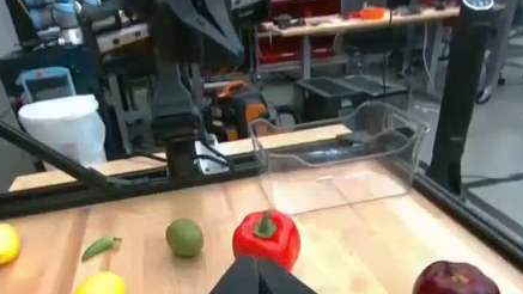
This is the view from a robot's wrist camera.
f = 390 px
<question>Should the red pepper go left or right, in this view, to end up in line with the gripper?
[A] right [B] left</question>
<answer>B</answer>
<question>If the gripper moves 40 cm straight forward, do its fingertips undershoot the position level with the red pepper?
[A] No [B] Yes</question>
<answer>A</answer>
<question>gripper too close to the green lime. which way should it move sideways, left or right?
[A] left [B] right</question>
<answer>B</answer>
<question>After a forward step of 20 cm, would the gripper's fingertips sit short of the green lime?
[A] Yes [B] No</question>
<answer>A</answer>
